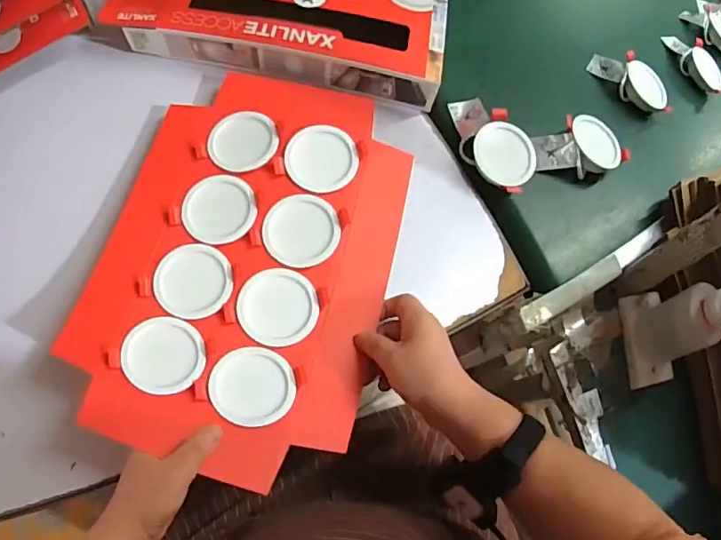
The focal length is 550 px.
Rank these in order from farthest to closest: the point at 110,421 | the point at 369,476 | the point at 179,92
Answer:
the point at 179,92
the point at 369,476
the point at 110,421

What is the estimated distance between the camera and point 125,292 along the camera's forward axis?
18.00 inches

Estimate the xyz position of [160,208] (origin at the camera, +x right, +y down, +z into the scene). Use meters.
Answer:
(-0.191, -0.060, 0.498)

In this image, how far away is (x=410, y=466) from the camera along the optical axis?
51.8 cm

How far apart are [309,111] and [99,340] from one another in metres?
0.31

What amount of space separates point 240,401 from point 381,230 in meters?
0.21

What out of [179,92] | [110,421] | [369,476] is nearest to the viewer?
[110,421]

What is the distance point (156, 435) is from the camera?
1.300 feet

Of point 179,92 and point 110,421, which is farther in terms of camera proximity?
point 179,92

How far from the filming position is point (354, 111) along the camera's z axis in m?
0.56

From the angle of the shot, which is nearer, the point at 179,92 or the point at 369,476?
the point at 369,476

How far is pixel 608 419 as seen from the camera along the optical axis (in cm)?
54.7

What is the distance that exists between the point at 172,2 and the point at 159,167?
0.668 feet

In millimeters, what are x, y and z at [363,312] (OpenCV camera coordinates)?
(3, 38, 498)

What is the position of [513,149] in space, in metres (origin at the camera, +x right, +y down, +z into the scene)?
(0.172, -0.126, 0.573)

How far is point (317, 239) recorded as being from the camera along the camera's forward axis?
1.660 feet

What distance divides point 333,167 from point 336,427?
0.806 feet

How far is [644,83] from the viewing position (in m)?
0.65

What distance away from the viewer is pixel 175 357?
0.44 m

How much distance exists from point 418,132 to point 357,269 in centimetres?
18.4

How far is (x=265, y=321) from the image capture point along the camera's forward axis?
47.2 centimetres

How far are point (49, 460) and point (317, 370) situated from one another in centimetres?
27.2
